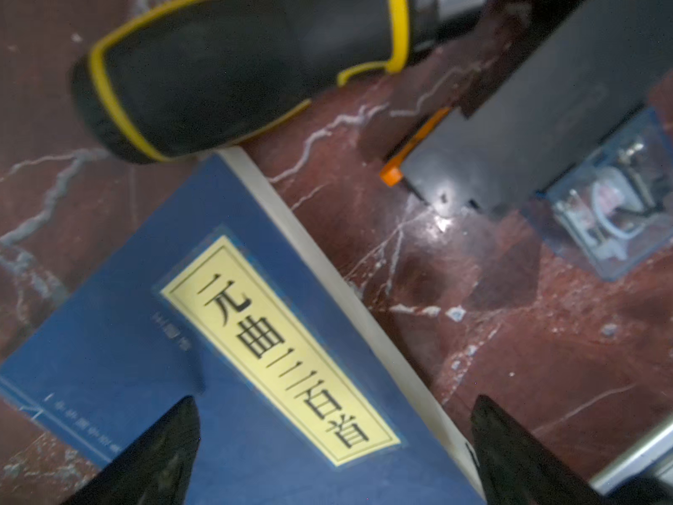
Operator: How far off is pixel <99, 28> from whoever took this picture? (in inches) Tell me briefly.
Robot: In this image, the depth of pixel <99, 28> is roughly 3.1 inches.
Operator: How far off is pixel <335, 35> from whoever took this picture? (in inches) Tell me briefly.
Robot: In this image, the depth of pixel <335, 35> is roughly 2.4 inches.
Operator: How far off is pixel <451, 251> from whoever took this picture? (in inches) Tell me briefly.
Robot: In this image, the depth of pixel <451, 251> is roughly 3.9 inches.
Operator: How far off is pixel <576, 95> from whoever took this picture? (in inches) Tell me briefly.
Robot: In this image, the depth of pixel <576, 95> is roughly 2.5 inches.
